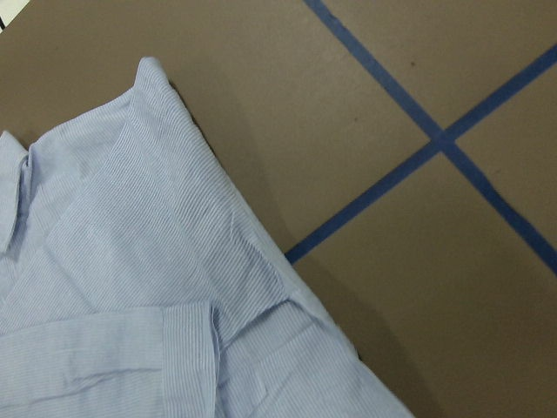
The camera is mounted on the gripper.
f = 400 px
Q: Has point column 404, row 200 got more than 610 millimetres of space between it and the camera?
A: No.
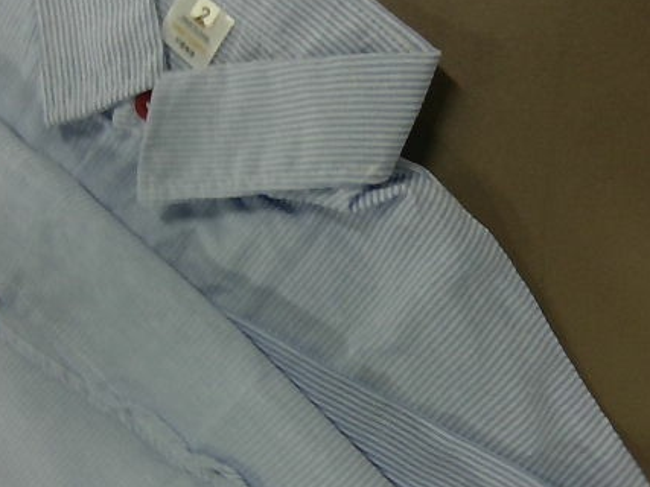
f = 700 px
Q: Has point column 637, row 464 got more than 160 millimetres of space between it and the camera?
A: Yes.
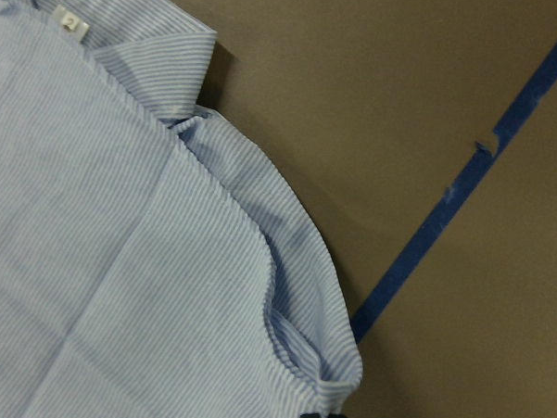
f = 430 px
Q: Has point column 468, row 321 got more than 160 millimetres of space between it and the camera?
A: Yes.
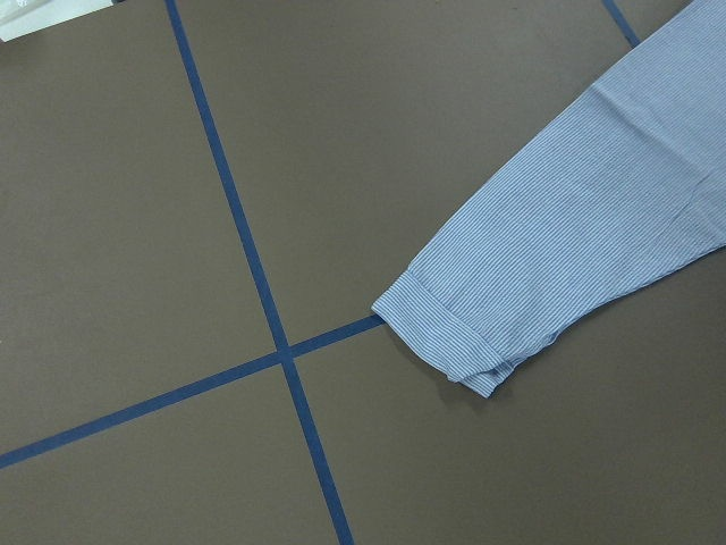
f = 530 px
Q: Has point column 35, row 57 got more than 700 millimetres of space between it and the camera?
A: No.
